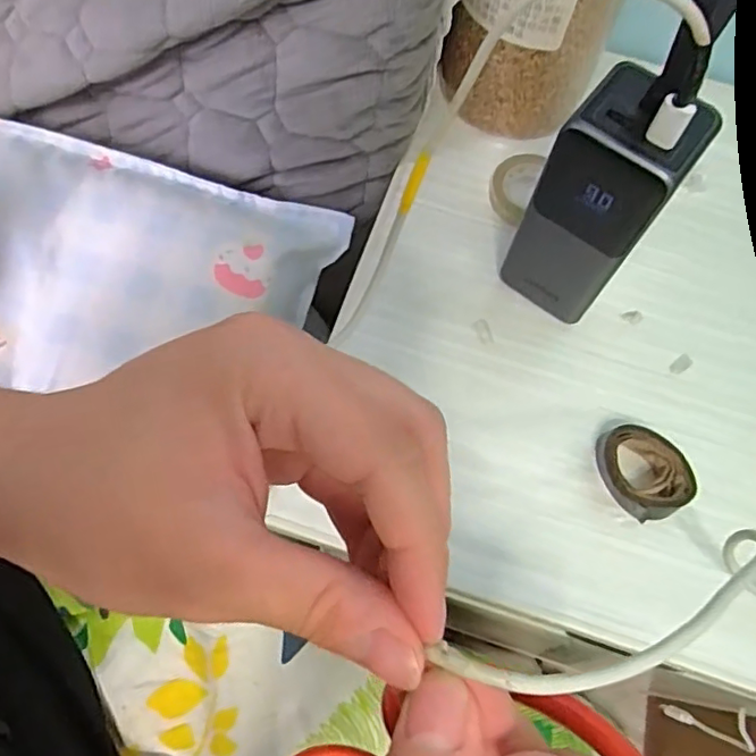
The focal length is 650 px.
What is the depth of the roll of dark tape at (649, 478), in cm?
33.7
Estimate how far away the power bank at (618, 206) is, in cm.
32.6
